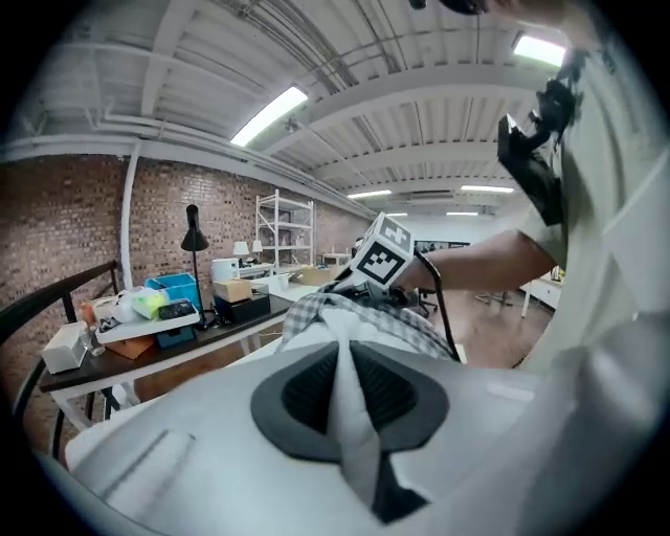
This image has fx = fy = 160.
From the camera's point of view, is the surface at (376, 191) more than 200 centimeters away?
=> Yep.
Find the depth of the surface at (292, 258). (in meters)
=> 3.689 meters.
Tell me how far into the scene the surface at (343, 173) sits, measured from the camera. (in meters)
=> 3.323 meters.
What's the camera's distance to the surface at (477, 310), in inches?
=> 88.8 inches.
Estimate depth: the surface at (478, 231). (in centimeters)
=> 449.2 centimeters.
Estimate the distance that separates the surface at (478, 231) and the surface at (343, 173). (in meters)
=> 5.052 meters.
